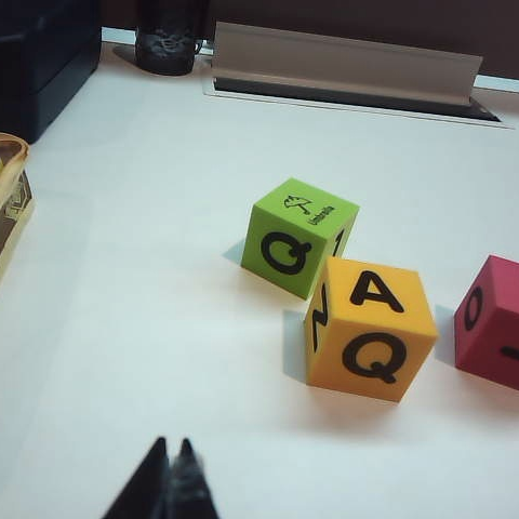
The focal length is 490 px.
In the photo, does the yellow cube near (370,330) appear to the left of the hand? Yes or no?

no

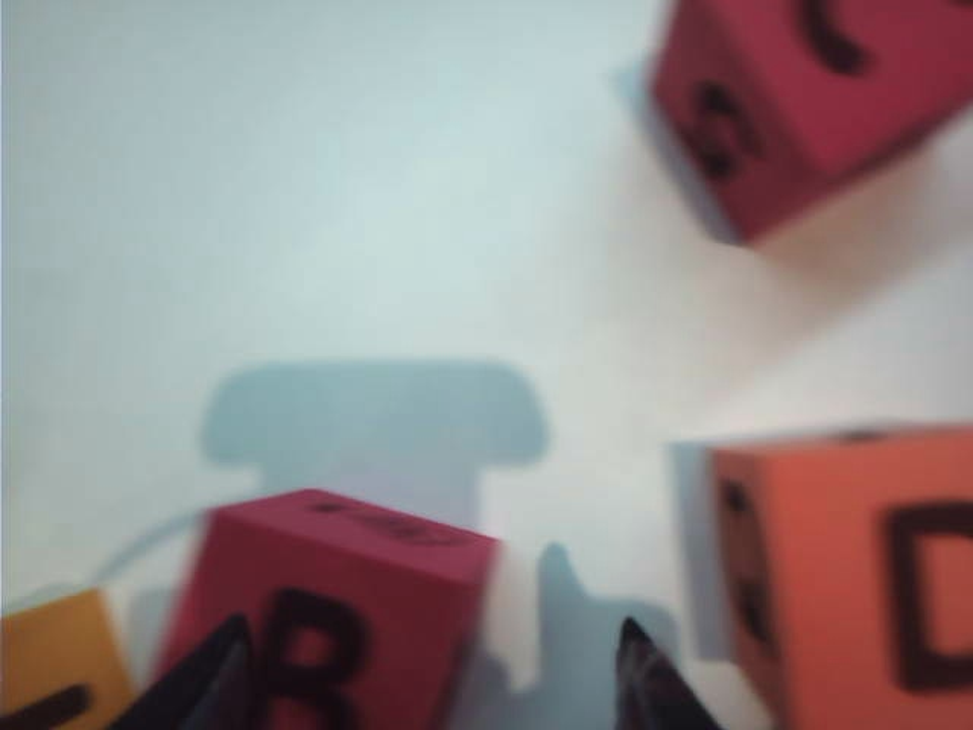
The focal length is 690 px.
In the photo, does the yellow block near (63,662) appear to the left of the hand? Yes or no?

yes

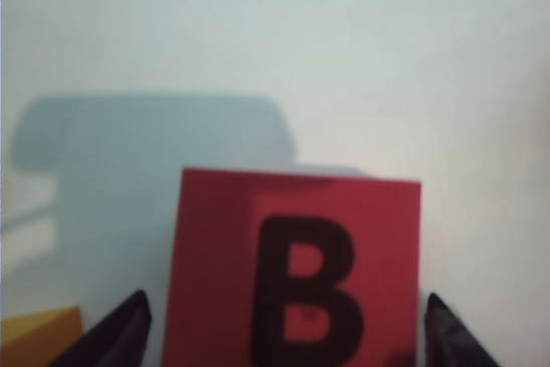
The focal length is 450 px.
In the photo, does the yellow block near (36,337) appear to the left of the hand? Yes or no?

yes

